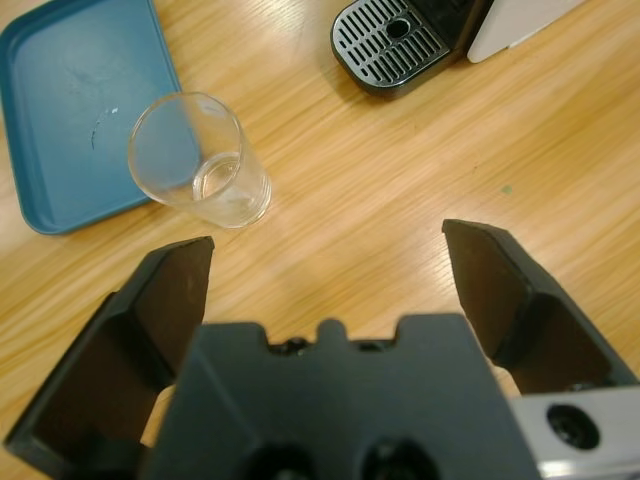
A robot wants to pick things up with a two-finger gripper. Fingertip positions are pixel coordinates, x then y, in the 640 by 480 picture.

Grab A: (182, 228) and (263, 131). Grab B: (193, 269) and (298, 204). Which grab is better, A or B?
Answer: A

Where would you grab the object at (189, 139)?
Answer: [[157, 210], [246, 116]]

